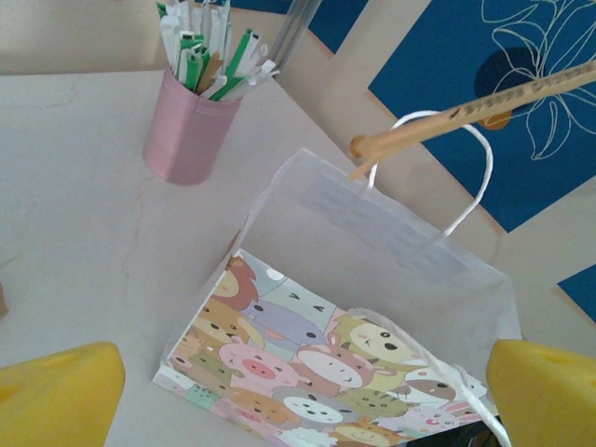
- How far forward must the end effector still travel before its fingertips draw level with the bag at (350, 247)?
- roughly 8.9 in
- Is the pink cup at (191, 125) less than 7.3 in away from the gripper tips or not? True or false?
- false
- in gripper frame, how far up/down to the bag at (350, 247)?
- 3.7 in down
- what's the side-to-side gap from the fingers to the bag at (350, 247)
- 1.8 in to the right
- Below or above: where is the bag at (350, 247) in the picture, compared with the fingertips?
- above
